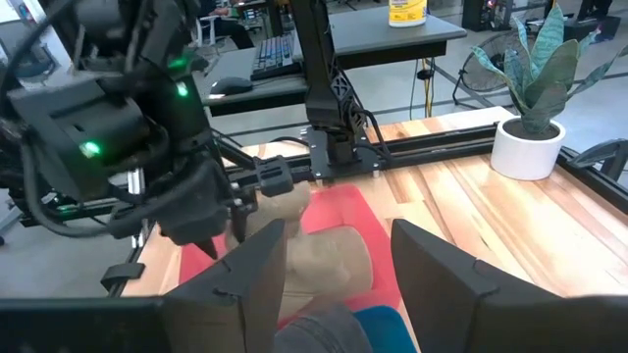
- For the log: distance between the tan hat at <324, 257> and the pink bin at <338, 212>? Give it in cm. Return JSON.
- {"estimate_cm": 17.3}
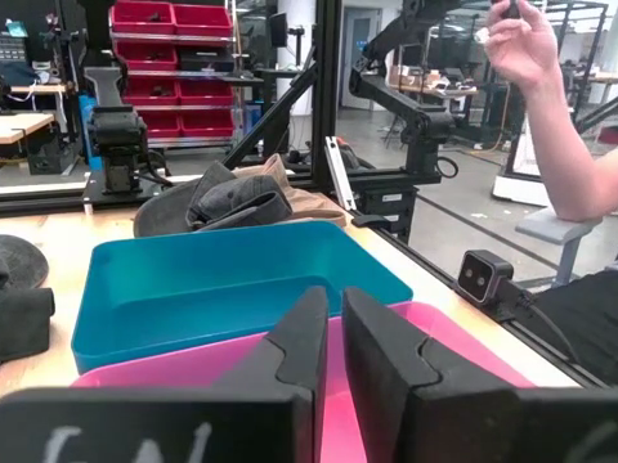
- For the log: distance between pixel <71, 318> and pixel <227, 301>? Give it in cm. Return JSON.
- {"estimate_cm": 16.0}
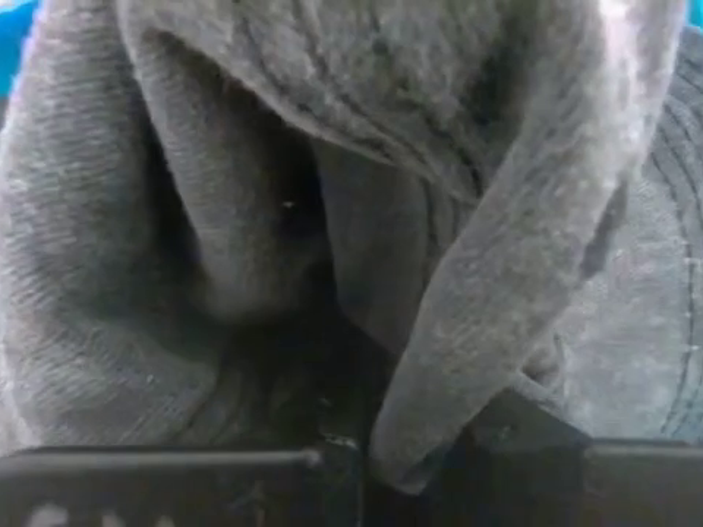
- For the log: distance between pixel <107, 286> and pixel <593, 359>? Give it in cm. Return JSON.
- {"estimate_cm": 10.1}
